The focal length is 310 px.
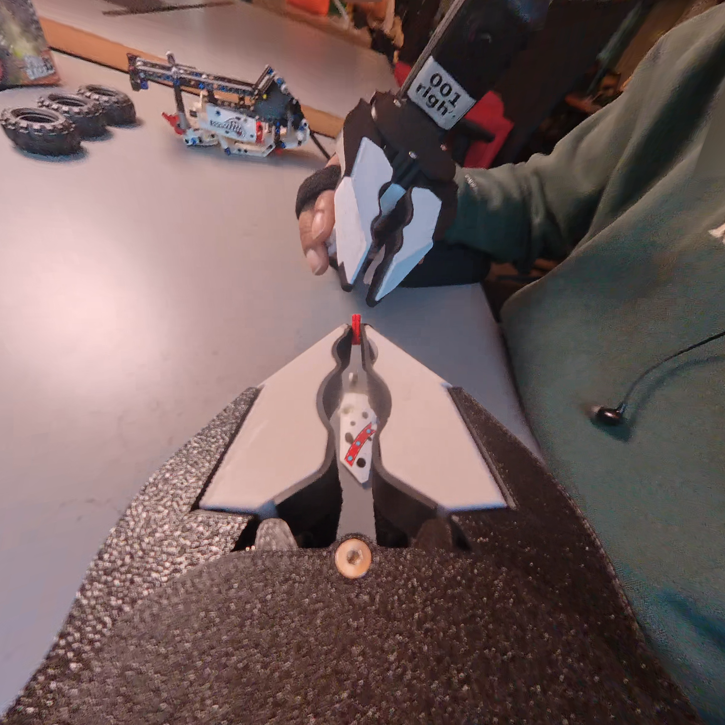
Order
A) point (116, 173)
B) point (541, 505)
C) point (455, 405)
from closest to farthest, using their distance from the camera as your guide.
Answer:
1. point (541, 505)
2. point (455, 405)
3. point (116, 173)

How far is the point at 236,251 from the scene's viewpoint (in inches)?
11.48

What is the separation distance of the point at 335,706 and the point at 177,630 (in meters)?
0.02

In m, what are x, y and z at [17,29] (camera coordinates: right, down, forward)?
(-0.390, -0.376, 0.349)

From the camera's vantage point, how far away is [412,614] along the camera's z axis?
46 mm

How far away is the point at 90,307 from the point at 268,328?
11.7 cm

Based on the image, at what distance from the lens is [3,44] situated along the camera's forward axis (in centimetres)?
34.6

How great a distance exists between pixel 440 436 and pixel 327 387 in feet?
0.12

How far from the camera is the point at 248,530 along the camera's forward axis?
60mm

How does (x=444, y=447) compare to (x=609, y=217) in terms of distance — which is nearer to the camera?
(x=444, y=447)

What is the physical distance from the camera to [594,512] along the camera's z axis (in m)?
0.19

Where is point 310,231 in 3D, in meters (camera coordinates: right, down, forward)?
(-0.034, -0.086, 0.202)

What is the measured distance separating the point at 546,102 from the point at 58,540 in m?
1.24

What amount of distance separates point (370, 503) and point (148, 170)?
1.341 feet

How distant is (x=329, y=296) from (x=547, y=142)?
138.88 inches

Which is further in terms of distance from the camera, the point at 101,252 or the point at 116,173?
the point at 116,173

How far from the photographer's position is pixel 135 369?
0.19 meters

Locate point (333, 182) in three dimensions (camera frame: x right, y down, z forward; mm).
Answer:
(-19, -114, 196)

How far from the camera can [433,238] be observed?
0.20 metres

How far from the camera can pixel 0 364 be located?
174 millimetres

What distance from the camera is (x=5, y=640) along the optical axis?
0.11m

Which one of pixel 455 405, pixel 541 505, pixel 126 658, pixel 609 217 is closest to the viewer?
pixel 126 658
